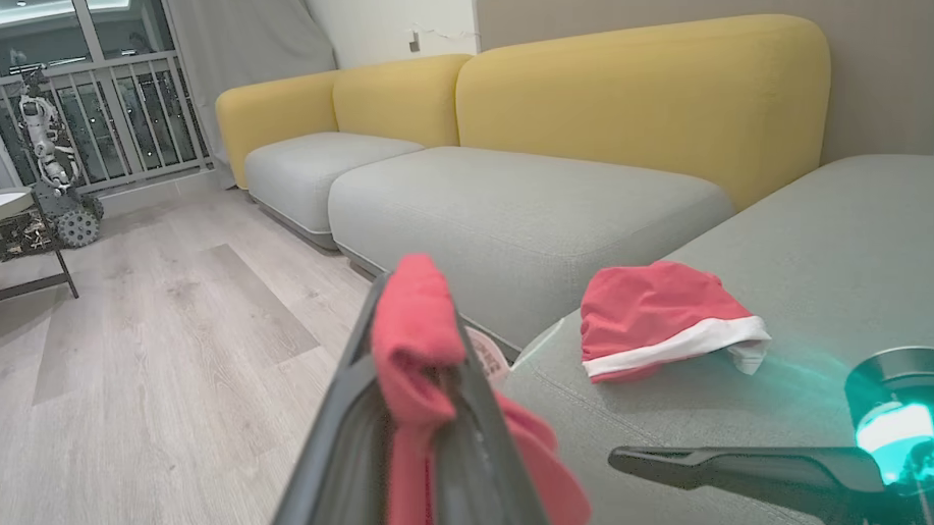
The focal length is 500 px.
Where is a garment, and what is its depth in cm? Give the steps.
Position in the image: (663, 315)
Edge pixels: (671, 262), (676, 360)
Apparent span = √((676 − 671)² + (360 − 262)²) = 98 px
Actual span ≈ 9.7 cm
Distance = focal length × actual span / apparent span = 500 × 9.7 / 98 = 49.5 cm
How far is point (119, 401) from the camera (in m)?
1.301
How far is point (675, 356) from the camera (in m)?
0.480
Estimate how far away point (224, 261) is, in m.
2.198
